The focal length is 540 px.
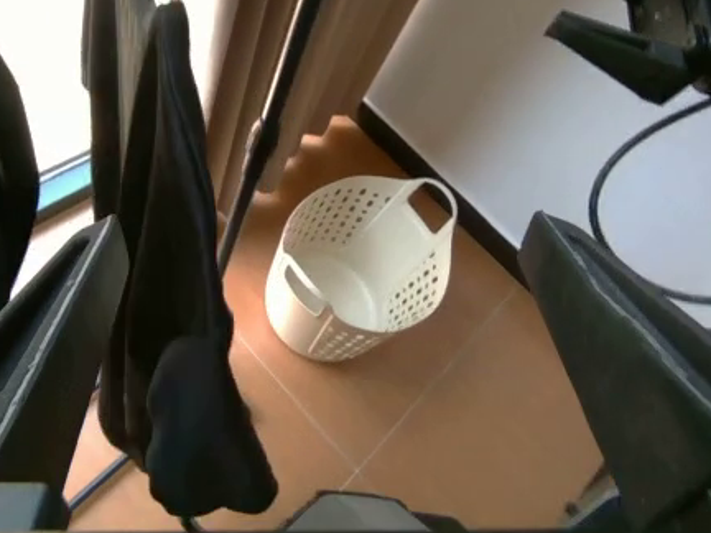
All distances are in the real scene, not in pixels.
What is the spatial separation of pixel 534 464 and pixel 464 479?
0.22 metres

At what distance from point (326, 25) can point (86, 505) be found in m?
1.09

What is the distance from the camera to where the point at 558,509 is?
56.85 inches

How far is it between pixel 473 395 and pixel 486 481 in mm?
223

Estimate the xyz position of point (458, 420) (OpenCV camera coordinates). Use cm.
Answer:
(26.8, 41.1, 147.8)

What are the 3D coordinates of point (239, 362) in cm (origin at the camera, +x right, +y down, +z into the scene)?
(-29.2, 24.1, 131.3)

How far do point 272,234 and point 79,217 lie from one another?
530 mm

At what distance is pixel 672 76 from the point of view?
31.2cm

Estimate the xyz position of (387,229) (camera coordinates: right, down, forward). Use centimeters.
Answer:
(7.9, -9.8, 142.9)

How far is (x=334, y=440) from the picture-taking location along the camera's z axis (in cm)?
132.0

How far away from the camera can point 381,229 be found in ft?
4.72

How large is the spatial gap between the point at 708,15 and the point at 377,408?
121.3 centimetres

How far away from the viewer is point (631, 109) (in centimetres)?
134.9

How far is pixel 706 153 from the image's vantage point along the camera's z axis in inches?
51.36

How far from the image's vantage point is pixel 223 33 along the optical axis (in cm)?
92.6

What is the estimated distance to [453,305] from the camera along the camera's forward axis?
166.5 centimetres

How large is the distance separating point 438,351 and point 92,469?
3.105 ft

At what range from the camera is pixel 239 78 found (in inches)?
39.98
